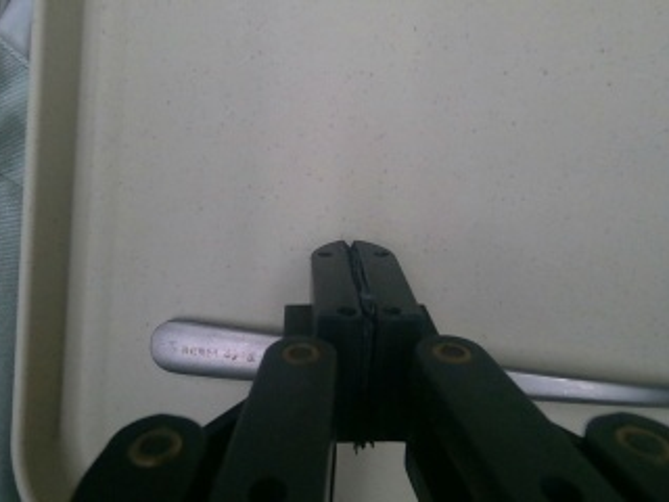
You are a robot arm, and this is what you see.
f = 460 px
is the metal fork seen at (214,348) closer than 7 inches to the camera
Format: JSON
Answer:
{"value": true}
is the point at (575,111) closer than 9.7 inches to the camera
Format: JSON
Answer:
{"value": true}
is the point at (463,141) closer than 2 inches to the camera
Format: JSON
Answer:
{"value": false}
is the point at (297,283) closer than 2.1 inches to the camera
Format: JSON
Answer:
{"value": false}
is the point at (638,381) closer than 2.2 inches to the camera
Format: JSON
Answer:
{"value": false}
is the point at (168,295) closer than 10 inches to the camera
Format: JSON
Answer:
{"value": true}
